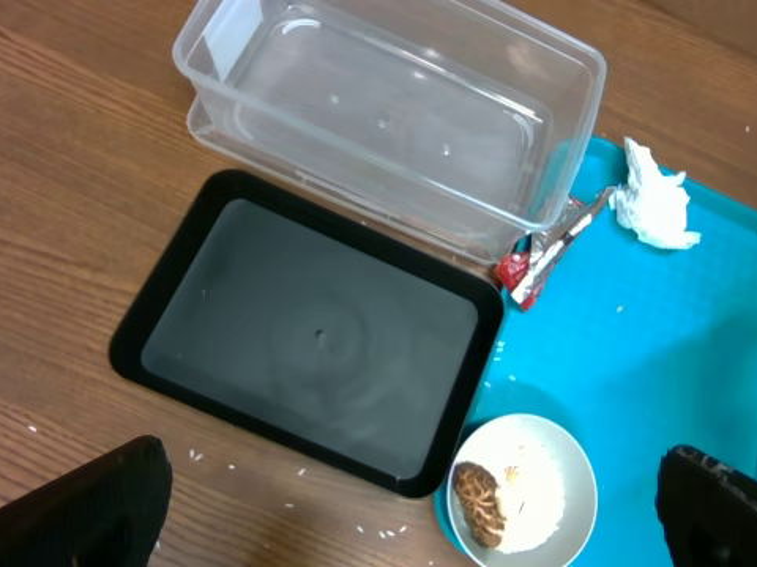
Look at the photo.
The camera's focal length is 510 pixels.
- Is the teal tray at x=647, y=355 positioned less than 0.87 metres from the arm's fingertips? Answer yes or no.
- Yes.
- Should the end effector go left or right so it's aligned with the bowl at x=521, y=430?
- Right.
- If the hand keeps moving straight where it points, how far until the fingertips are level with the bowl at x=521, y=430, in m?
- 0.267 metres.
